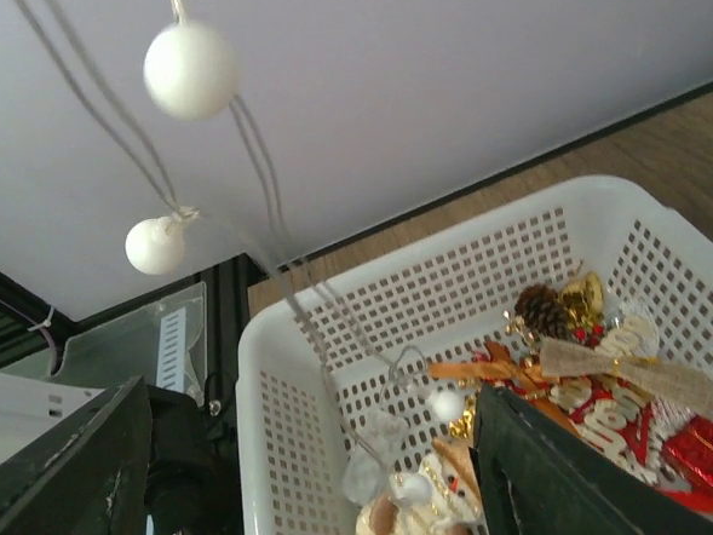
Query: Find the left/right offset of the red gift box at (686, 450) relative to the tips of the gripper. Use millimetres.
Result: right: 229 millimetres
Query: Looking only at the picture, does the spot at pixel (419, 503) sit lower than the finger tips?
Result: yes
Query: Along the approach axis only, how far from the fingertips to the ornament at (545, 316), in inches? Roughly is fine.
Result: about 10 inches
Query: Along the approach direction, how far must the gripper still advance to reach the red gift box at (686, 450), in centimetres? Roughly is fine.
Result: about 15 centimetres
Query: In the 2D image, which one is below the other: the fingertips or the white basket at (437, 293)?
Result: the fingertips
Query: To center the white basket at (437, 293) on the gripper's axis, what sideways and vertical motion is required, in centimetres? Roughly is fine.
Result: right: 10 centimetres, then down: 15 centimetres
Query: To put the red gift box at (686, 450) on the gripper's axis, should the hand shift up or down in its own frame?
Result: down
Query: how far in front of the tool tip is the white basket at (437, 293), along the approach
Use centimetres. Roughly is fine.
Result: about 30 centimetres
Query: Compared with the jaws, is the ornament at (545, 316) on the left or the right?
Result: right
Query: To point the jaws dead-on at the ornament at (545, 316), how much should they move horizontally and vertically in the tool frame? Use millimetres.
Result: right: 180 millimetres, then down: 149 millimetres
